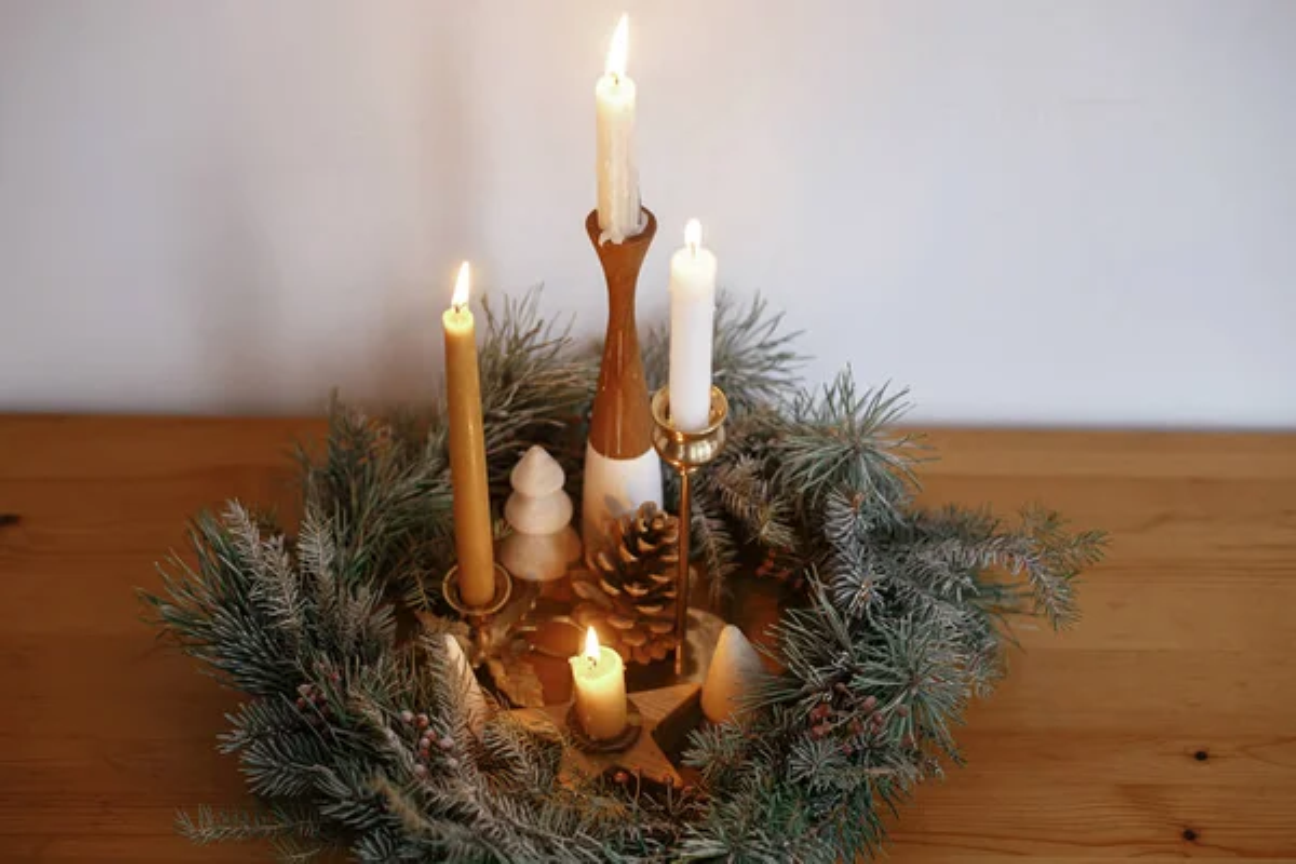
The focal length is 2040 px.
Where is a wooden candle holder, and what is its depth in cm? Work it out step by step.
Position in the image: (621, 394)
Edges: (599, 545), (646, 208)
Size in the image = sqrt((646 - 599)^2 + (545 - 208)^2) = 340 px
Actual size ≈ 20.3 cm
Depth = focal length * actual size / size in the image = 2040 * 20.3 / 340 = 121.8 cm
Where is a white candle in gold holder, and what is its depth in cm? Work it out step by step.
Position in the image: (692, 331)
Edges: (690, 430), (694, 219)
Size in the image = sqrt((694 - 690)^2 + (430 - 219)^2) = 211 px
Actual size ≈ 11.4 cm
Depth = focal length * actual size / size in the image = 2040 * 11.4 / 211 = 110.2 cm
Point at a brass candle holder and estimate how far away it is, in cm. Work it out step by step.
Position in the image: (685, 465)
Edges: (679, 672), (711, 387)
Size in the image = sqrt((711 - 679)^2 + (672 - 387)^2) = 287 px
Actual size ≈ 15.9 cm
Depth = focal length * actual size / size in the image = 2040 * 15.9 / 287 = 113.0 cm
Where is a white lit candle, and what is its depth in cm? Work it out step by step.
Position in the image: (616, 145)
Edges: (618, 240), (623, 16)
Size in the image = sqrt((623 - 618)^2 + (240 - 16)^2) = 224 px
Actual size ≈ 12.2 cm
Depth = focal length * actual size / size in the image = 2040 * 12.2 / 224 = 111.1 cm
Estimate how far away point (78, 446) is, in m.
1.378
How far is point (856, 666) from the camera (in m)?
1.122
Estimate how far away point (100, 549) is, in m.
1.303
